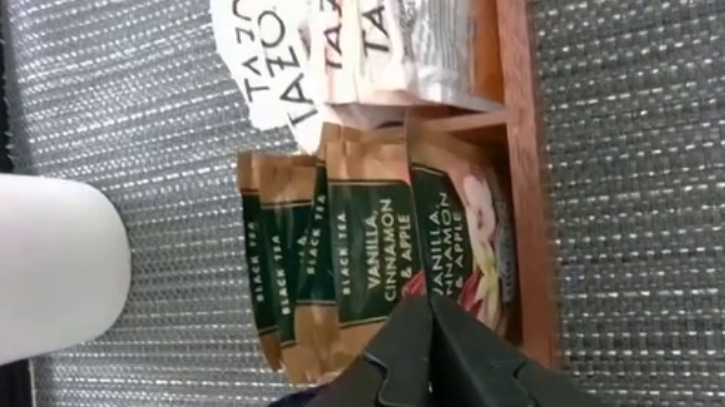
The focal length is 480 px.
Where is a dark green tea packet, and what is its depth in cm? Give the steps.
Location: (287, 171)
Edge pixels: (285, 157), (291, 383)
Apparent size = √((291 - 285)² + (383 - 157)²) = 226 px
Actual size ≈ 6.8 cm
Distance = focal length × actual size / apparent size = 480 × 6.8 / 226 = 14.4 cm
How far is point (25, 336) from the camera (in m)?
0.217
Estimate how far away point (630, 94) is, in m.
0.176
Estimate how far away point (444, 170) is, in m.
0.153
